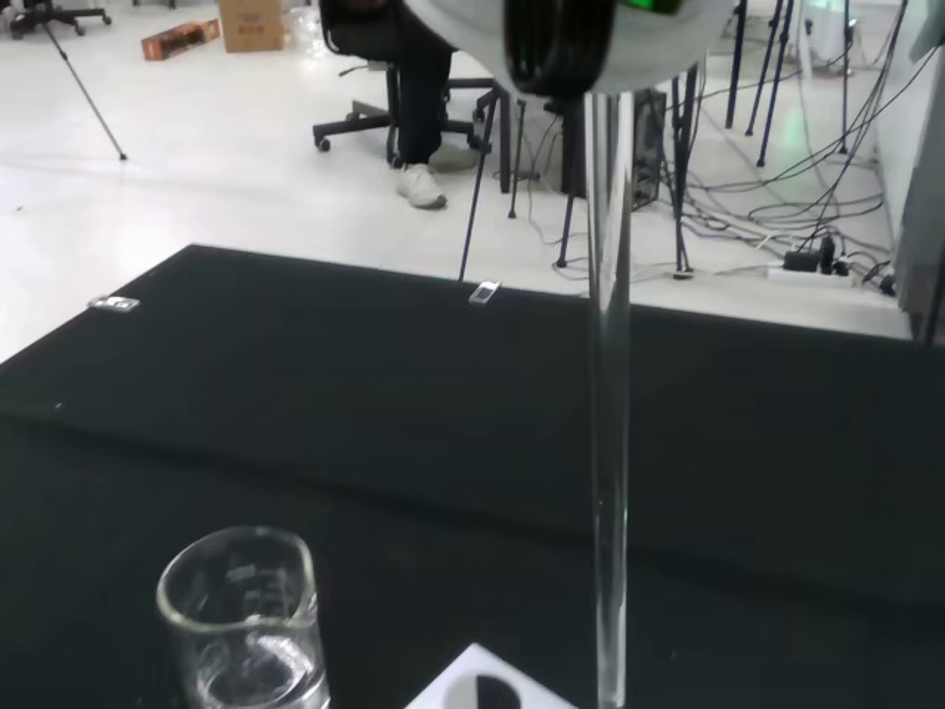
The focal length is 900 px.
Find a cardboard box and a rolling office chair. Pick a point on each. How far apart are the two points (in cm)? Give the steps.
Cardboard box: pixel (253, 22), depth ≈ 500.3 cm
Rolling office chair: pixel (371, 124), depth ≈ 374.2 cm
Offset across the image ≈ 118.3 cm
Depth offset = 500.3 - 374.2 = 126.1 cm
Straight-line distance = √(offset across the image² + depth offset²) = √(118.3² + 126.1²) = 172.9 cm
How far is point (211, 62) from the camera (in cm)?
498.9
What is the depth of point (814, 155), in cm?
355.2
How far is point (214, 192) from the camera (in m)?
3.281
